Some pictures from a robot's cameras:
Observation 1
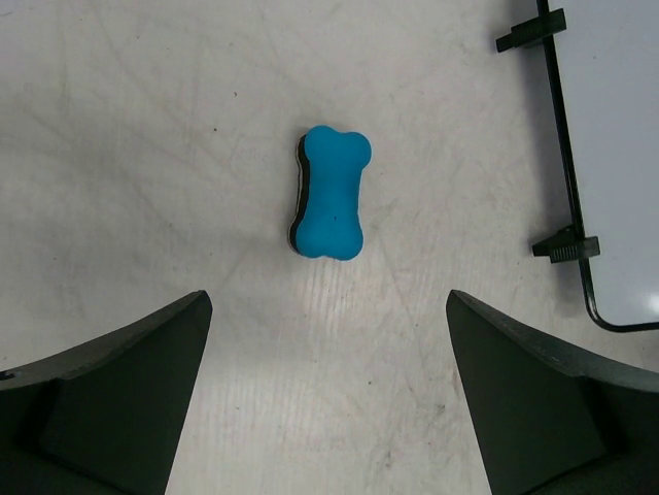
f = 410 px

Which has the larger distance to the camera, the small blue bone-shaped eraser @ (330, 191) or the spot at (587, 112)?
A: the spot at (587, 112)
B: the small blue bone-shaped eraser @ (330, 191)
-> A: the spot at (587, 112)
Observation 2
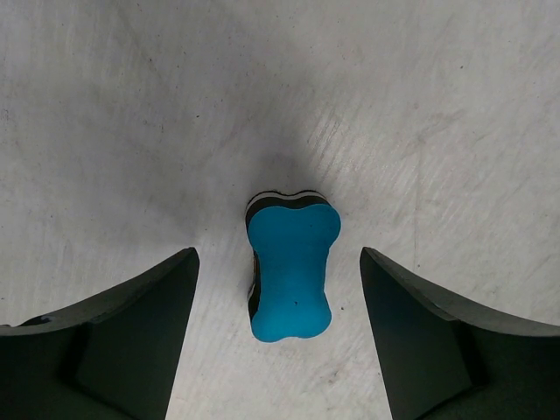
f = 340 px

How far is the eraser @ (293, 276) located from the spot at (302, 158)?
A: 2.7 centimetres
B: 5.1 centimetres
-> B: 5.1 centimetres
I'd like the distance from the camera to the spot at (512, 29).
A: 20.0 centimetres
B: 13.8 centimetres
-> B: 13.8 centimetres
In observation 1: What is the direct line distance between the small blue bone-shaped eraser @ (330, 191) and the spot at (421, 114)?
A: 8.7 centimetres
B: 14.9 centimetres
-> A: 8.7 centimetres
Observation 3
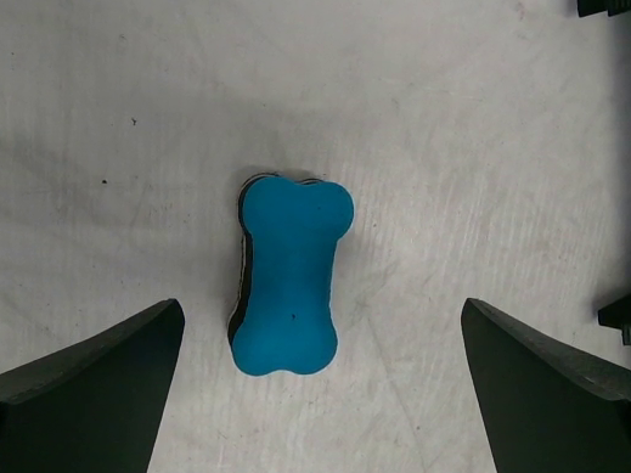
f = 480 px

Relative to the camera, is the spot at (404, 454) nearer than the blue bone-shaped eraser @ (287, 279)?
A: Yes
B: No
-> B: No
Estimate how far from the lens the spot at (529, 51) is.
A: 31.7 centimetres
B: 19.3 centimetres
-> B: 19.3 centimetres
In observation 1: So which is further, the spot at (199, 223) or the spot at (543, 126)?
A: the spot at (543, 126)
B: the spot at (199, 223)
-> A: the spot at (543, 126)
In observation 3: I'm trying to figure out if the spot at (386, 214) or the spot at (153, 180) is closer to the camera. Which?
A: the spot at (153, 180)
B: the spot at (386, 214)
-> A: the spot at (153, 180)
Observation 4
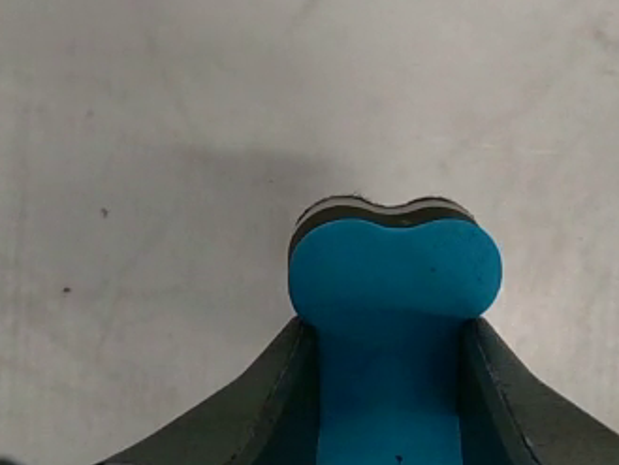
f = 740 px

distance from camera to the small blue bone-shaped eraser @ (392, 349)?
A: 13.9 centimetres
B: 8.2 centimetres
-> A: 13.9 centimetres
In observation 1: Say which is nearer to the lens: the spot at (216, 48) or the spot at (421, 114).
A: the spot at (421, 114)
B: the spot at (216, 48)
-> B: the spot at (216, 48)
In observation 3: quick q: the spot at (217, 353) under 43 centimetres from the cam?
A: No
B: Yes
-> B: Yes
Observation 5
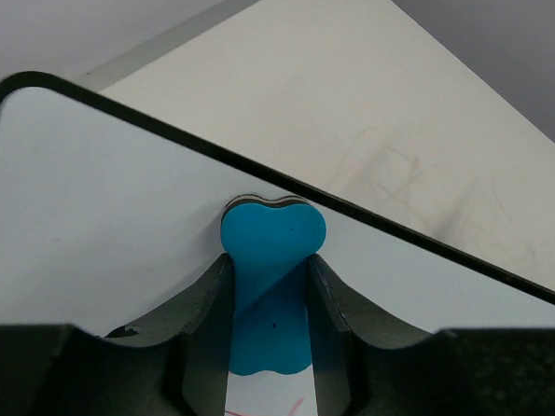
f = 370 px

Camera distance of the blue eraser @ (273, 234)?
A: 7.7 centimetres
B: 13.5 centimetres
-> B: 13.5 centimetres
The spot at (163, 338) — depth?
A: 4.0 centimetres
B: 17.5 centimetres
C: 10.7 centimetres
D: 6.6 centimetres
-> D: 6.6 centimetres
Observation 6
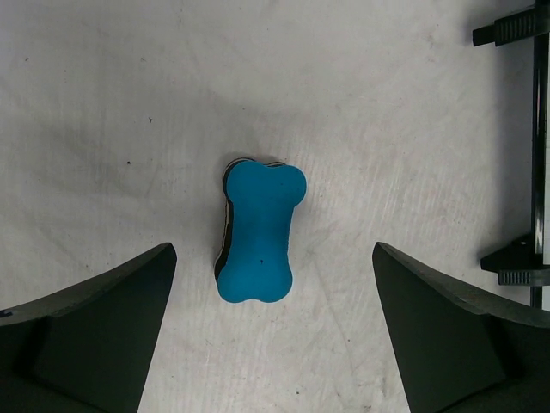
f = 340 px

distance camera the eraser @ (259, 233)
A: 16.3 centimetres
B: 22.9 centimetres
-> A: 16.3 centimetres
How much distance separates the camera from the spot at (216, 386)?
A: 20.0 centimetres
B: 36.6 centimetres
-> A: 20.0 centimetres
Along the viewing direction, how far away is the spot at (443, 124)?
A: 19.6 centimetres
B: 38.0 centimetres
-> A: 19.6 centimetres
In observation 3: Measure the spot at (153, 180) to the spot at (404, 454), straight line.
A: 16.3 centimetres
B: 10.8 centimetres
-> A: 16.3 centimetres
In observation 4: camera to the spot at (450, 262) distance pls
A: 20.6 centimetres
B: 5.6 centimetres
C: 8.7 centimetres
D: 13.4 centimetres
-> D: 13.4 centimetres
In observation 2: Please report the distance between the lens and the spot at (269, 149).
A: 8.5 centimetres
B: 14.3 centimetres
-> B: 14.3 centimetres
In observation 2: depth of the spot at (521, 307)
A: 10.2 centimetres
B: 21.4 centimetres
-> B: 21.4 centimetres
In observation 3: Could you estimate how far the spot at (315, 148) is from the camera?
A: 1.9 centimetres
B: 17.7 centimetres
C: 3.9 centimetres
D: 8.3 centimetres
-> B: 17.7 centimetres
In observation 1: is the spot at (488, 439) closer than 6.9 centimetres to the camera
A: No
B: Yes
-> A: No
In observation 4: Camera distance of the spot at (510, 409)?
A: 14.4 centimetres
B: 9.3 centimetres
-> B: 9.3 centimetres
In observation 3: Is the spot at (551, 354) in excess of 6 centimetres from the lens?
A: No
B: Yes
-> B: Yes
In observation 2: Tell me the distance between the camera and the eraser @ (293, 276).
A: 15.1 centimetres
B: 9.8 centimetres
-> A: 15.1 centimetres
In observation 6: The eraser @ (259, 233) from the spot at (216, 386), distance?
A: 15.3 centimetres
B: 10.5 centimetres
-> B: 10.5 centimetres
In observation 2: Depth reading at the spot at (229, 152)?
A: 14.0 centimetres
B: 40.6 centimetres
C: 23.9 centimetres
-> A: 14.0 centimetres
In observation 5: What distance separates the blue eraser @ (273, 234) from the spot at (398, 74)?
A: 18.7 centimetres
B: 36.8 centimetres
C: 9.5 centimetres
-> B: 36.8 centimetres
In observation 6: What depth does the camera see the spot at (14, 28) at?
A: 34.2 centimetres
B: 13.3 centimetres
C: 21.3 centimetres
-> B: 13.3 centimetres
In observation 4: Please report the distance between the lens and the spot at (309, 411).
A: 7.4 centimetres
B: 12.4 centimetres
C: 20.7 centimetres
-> B: 12.4 centimetres
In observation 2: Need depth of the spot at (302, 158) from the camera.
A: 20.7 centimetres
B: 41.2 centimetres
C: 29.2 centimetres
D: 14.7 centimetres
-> D: 14.7 centimetres
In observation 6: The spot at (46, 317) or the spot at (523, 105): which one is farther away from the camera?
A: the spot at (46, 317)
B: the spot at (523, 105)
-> B: the spot at (523, 105)
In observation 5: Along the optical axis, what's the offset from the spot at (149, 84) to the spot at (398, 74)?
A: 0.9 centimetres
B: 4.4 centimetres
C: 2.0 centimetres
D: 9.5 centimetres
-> D: 9.5 centimetres
